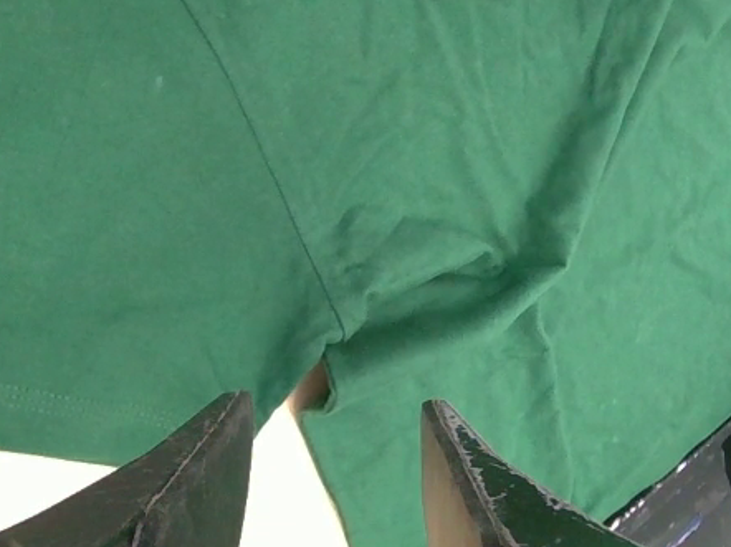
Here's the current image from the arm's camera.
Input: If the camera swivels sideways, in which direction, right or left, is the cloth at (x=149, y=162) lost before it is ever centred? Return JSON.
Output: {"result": "right"}
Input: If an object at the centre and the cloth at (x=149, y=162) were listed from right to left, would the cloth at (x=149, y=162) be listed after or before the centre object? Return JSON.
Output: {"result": "after"}
